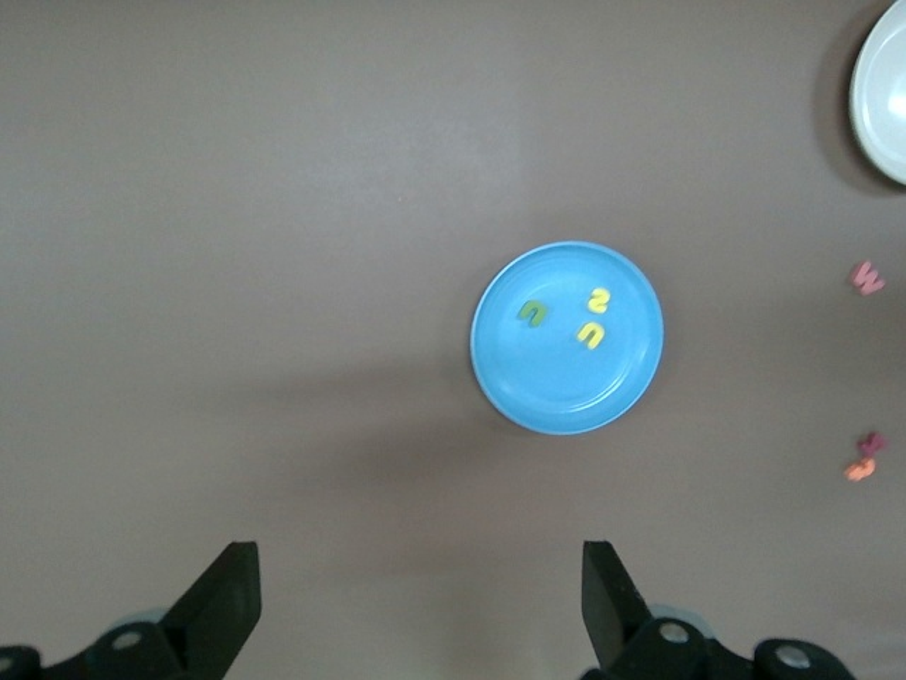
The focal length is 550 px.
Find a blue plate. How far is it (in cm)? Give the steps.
Location: (568, 326)
Opposite edges: (567, 242), (567, 434)
Apparent span = 434 - 242 = 192 px
Actual span ≈ 19.8 cm
Distance from the camera = focal length * actual span / apparent span = 550 * 19.8 / 192 = 56.7 cm
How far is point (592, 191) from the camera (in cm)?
55.6
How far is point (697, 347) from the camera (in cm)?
59.4
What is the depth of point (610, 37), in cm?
53.1
